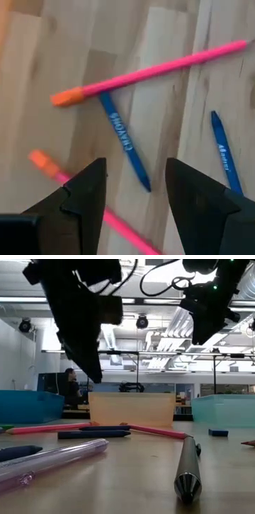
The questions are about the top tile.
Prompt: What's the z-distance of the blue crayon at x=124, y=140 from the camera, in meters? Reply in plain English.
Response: The blue crayon at x=124, y=140 is at a depth of 0.182 meters.

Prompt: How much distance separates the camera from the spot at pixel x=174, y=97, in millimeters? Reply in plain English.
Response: Relative to the camera, the spot at pixel x=174, y=97 sits at a depth of 194 millimeters.

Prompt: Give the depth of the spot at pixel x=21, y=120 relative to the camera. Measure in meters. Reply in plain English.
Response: The range from the camera to the spot at pixel x=21, y=120 is 0.179 meters.

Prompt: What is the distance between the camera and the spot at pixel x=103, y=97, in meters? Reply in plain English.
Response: Looking through the camera, the spot at pixel x=103, y=97 is about 0.183 meters away.

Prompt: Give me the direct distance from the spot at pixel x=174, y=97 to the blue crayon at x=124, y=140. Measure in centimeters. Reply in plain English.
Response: Going straight from the spot at pixel x=174, y=97 to the blue crayon at x=124, y=140 covers 5.6 centimeters.

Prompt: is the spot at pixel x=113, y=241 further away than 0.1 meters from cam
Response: Yep.

